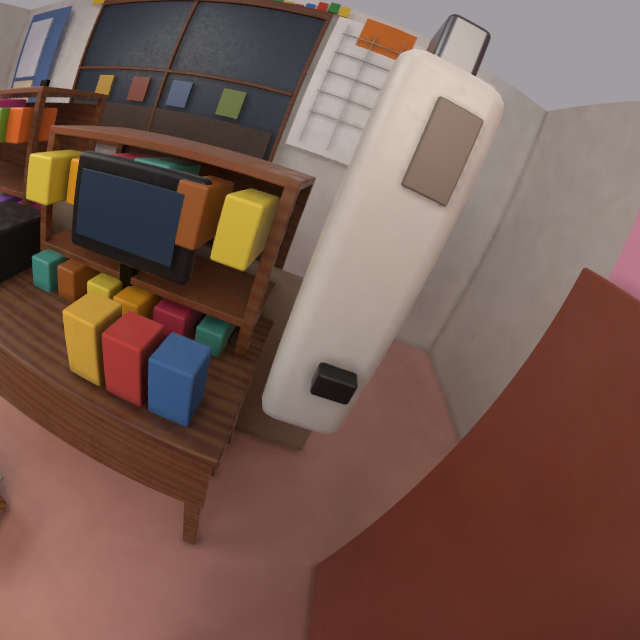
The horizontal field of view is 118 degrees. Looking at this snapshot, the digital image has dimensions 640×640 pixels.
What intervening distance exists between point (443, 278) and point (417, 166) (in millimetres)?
2964

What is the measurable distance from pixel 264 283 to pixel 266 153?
2.291 meters

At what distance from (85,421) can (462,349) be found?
10.100ft

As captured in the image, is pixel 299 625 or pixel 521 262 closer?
pixel 299 625

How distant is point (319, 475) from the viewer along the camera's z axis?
1702 millimetres

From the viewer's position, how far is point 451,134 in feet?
1.553

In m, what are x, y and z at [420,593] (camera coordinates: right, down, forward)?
(0.245, 0.667, 0.525)

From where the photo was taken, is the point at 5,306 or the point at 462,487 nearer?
the point at 462,487

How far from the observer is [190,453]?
0.677 metres

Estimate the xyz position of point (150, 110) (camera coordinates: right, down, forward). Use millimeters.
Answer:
(-1763, -2179, 2392)

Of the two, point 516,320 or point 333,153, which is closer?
point 516,320

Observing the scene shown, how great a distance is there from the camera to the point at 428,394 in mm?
2880

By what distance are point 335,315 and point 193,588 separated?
4.283 ft

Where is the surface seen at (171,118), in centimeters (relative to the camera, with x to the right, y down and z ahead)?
(-150.3, -203.9, 244.6)

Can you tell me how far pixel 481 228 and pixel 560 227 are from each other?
1.060 m

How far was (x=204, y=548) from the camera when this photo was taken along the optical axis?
1088mm

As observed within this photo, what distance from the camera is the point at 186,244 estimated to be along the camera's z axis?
2.595ft

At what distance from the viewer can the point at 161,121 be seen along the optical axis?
2457 millimetres

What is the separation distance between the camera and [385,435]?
2.194 meters

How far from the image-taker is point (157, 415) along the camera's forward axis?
2.359 ft

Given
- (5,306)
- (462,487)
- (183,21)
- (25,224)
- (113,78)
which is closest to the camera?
(462,487)

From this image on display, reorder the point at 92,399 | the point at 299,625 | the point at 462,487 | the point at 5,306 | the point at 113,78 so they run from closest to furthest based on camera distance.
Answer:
the point at 462,487, the point at 92,399, the point at 5,306, the point at 299,625, the point at 113,78

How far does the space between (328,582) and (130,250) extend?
4.764ft
